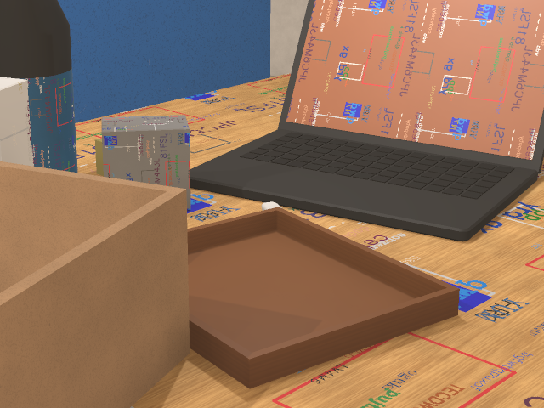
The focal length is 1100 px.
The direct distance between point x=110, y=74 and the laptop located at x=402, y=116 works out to twenty-one inches.
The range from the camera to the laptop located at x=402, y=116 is forty-seven inches.
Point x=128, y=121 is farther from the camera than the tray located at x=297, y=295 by seven inches.
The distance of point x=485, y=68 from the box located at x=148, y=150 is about fifteen inches.
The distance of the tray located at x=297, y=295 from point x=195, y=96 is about twenty-six inches.
